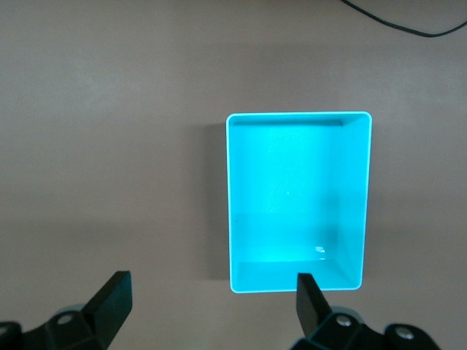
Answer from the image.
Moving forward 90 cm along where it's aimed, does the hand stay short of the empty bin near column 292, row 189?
No
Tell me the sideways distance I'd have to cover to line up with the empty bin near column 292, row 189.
Right: 12.9 cm
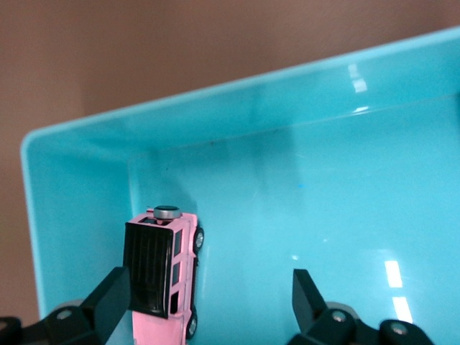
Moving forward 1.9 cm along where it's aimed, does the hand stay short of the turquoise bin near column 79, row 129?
Yes
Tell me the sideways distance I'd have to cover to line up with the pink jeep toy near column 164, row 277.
Left: 3.7 cm
